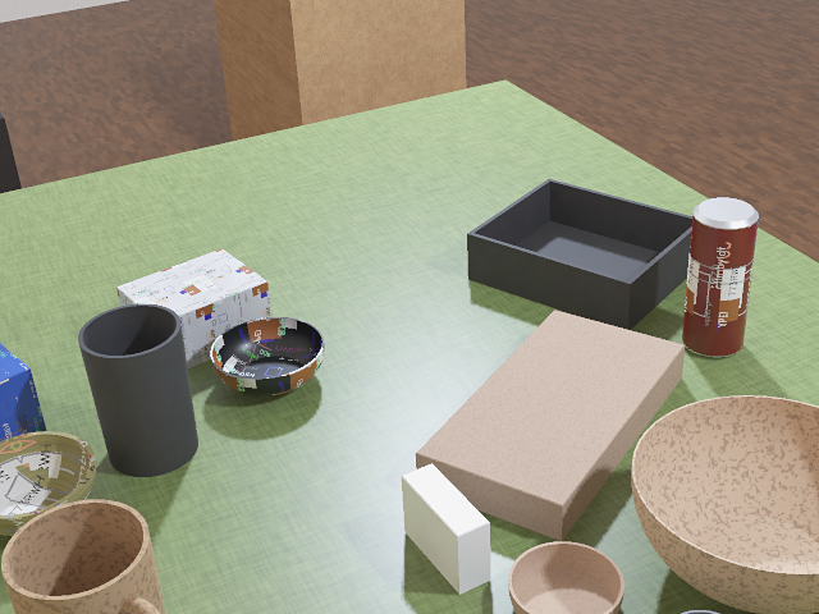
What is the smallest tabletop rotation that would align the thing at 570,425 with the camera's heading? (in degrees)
34°
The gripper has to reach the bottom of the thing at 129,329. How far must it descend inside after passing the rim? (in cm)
11.0 centimetres
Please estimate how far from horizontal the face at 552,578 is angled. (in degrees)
0°
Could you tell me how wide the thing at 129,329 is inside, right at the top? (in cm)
7.1 centimetres
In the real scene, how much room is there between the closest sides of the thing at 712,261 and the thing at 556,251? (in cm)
4.5 centimetres
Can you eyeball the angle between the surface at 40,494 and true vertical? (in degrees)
89°
